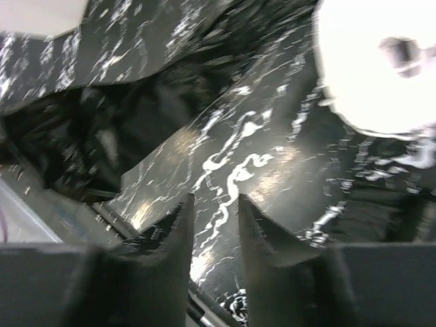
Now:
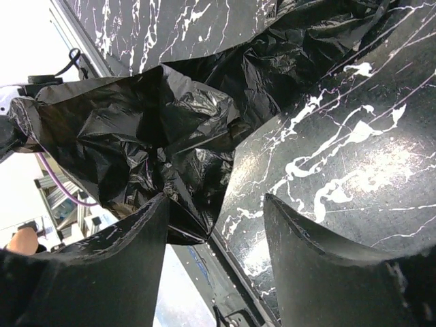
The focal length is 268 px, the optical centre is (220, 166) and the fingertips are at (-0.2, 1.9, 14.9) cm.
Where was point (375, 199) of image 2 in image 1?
[266, 171]
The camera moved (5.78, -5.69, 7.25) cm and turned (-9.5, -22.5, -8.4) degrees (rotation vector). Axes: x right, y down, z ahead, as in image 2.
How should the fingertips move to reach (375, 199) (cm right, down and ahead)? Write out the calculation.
Match in image 1: (266, 171)
Lens distortion: small
Without the rotation = (266, 171) rotated by (9.5, 22.5, 8.4) degrees = (392, 140)
Shift in y = 140 - 199 = -59 px
Pixels from centre = 140 - 166 = -26 px
Depth = (focal length × move down - pixels from centre × move ahead) / shift = (268 × (-5.69) - (-26) × 7.25) / (-59) = (-1524.92 - (-188.5)) / (-59) = -1336.42 / (-59) = 22.7 cm
Right of the camera ≈ 13.2 cm
Down from the camera ≈ 2.9 cm
From the fingertips = (right, down, depth) - fingertips = (13.2, 2.9, 22.7) - (-0.2, 1.9, 14.9) = (13.4, 1.0, 7.8) cm
Between the fingers? no
